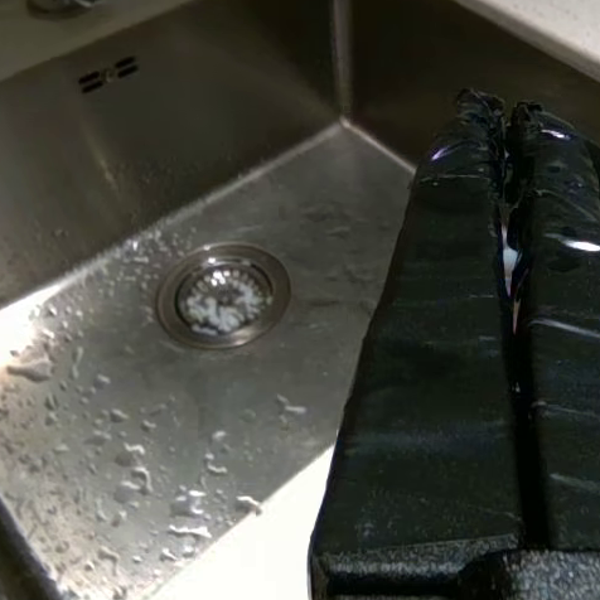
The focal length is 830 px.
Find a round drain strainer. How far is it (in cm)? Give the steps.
Pixel: (223, 290)
Opposite edges: (158, 295), (288, 295)
Size in pixels = 288 − 158 = 130 px
Actual size ≈ 11.2 cm
Distance = focal length × actual size / size in pixels = 830 × 11.2 / 130 = 71.5 cm
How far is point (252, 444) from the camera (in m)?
0.622
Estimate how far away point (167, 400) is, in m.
0.644
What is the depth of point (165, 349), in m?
0.677
